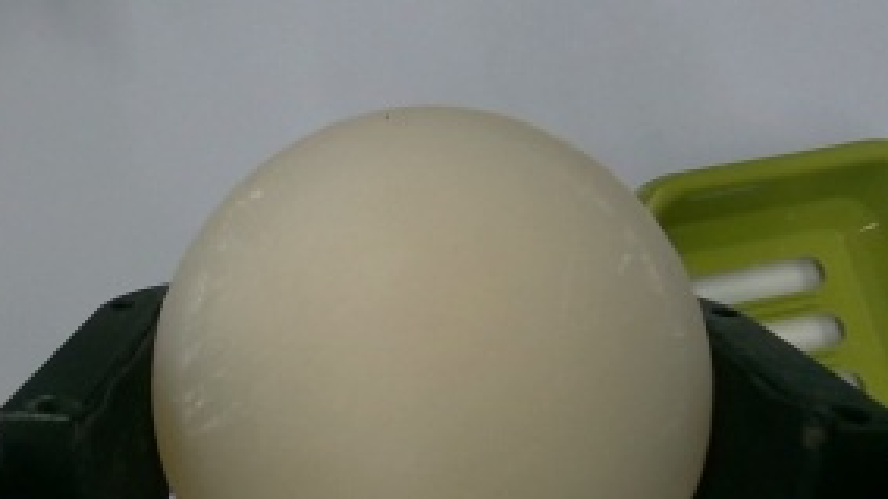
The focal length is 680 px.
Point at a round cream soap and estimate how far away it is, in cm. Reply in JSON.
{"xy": [431, 393], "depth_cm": 6.6}
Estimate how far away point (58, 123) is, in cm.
22.7
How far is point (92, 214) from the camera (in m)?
0.219
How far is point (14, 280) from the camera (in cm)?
21.4
